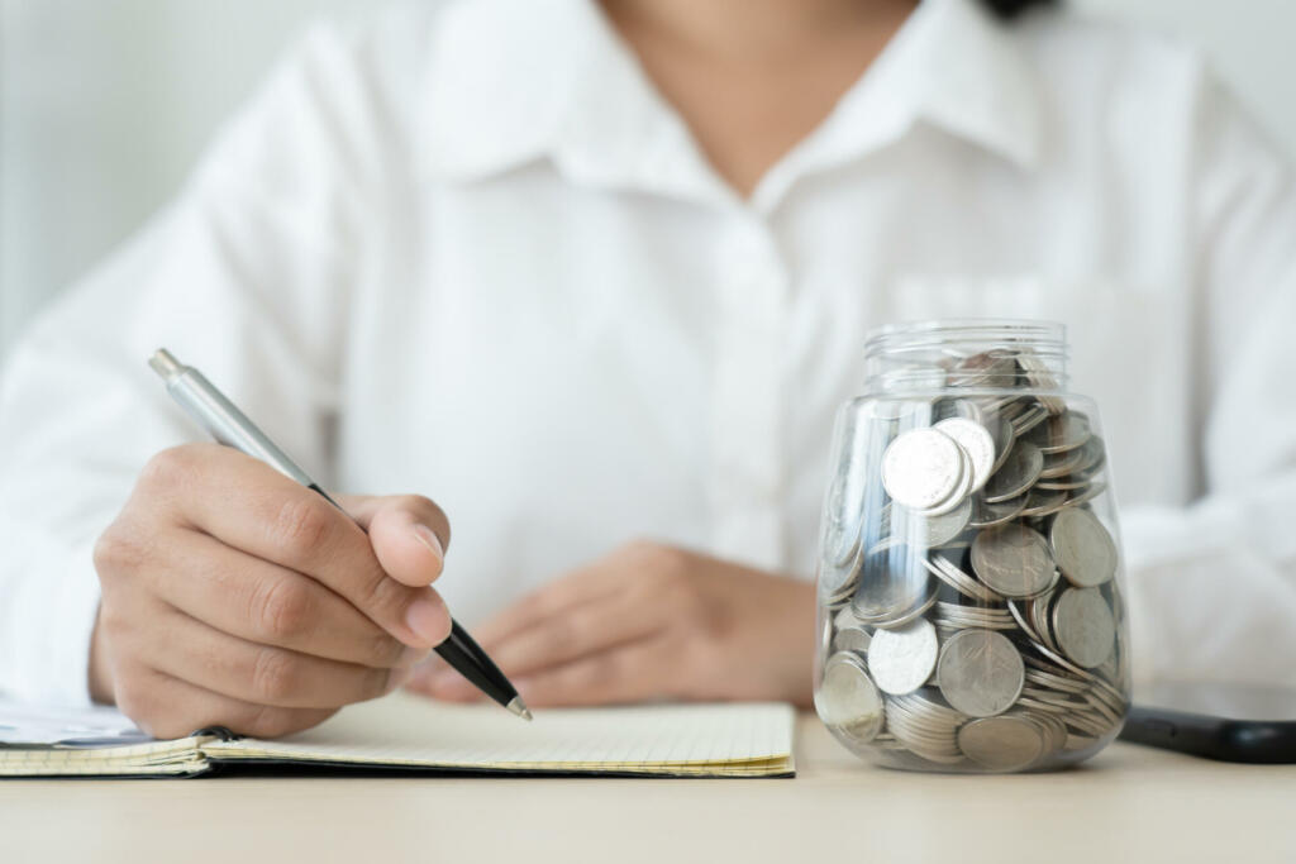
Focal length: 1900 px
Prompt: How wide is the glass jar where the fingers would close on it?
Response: ~78 mm

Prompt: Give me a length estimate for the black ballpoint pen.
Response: ~153 mm

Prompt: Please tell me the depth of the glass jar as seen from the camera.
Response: ~483 mm

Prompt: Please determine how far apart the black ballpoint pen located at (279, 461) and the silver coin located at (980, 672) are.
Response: ~211 mm

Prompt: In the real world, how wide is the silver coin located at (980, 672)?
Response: ~23 mm

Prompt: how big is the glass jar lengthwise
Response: ~116 mm

